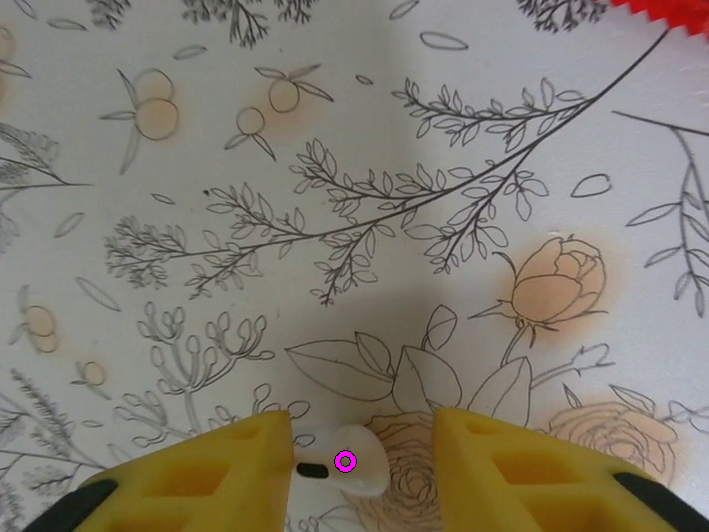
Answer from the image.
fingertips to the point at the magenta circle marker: 0.6 in
